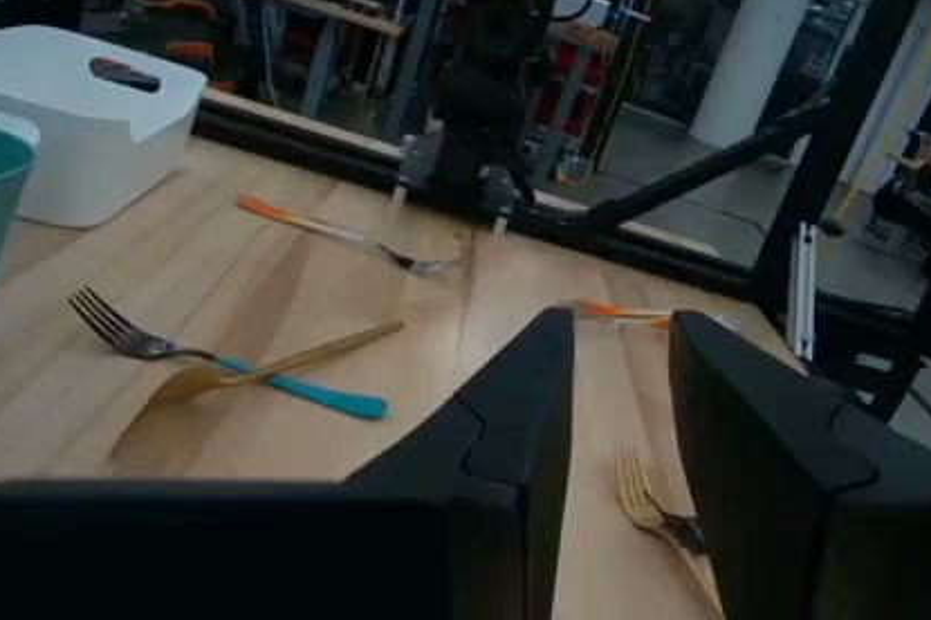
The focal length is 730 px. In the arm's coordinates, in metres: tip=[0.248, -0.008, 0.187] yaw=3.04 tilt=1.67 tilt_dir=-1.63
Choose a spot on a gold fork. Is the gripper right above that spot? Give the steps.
Gold fork: at (647, 517)
Spot straight below the gripper: below the image
Error right in the image ≈ 0.102 m
Error up in the image ≈ 0.248 m
Image right, in the arm's axes = (cos(yaw), sin(yaw)) = (cos(3.04), sin(3.04)) = (-0.995, 0.101)
Image up, in the arm's axes = (-sin(yaw), cos(yaw)) = (-0.101, -0.995)
Move = error right × image right + error up × image up = 0.102 × (-0.995, 0.101) + 0.248 × (-0.101, -0.995) = (-0.127, -0.236) m
New position = tip + move = (0.248, -0.008) + (-0.127, -0.236) = (0.121, -0.244) m
Distance to move = √((-0.127)² + (-0.236)²) = 0.268 m
Lined up (within 0.02 m)? 0.268 ≥ 0.02, so no
